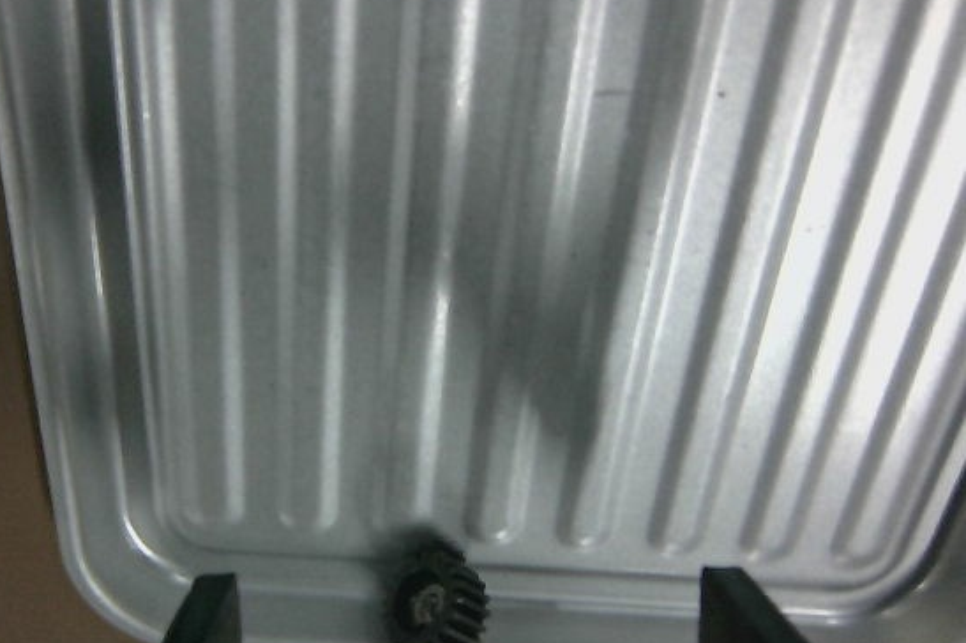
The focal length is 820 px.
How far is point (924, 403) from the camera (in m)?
0.165
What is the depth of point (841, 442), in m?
0.170
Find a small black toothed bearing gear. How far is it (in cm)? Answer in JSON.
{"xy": [438, 599], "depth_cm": 17.5}
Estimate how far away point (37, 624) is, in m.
0.198
